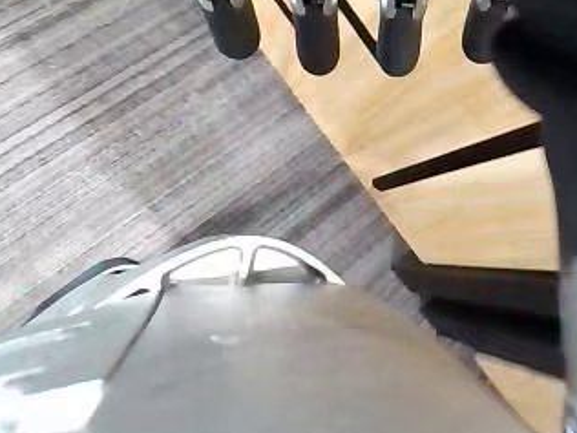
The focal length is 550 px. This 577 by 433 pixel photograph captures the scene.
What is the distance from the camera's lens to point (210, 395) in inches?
4.65

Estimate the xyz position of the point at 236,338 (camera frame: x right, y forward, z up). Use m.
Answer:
(-0.013, 0.145, -0.031)

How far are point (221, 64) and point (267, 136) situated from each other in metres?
0.118

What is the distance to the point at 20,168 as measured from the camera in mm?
733

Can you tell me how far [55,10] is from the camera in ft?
2.524

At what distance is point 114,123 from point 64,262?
0.603 ft

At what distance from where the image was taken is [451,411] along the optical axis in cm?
9.6

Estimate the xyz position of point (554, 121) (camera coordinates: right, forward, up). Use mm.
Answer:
(30, 59, 11)

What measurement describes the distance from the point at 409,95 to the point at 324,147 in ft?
1.197

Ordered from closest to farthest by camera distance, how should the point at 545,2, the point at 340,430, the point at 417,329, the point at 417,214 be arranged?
the point at 545,2, the point at 340,430, the point at 417,329, the point at 417,214

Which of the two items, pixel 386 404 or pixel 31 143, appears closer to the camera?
pixel 386 404

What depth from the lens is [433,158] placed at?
1.475 ft

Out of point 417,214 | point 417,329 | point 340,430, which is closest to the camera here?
point 340,430

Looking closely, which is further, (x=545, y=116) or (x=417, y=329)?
(x=417, y=329)

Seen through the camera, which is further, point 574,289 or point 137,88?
point 137,88

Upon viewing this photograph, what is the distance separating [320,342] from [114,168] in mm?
660

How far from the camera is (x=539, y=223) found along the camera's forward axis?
37.8 cm

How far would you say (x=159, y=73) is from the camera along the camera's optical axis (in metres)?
0.772

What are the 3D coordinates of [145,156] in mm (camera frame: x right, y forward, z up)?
(-181, 752, 79)

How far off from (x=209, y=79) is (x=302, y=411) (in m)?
0.720

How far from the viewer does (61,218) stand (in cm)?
72.8

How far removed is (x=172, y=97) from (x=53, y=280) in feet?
0.886

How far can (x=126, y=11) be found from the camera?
2.561 feet
